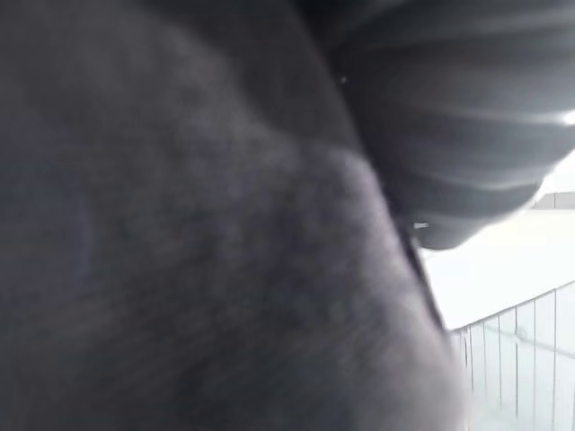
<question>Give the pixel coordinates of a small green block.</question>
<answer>not in frame</answer>
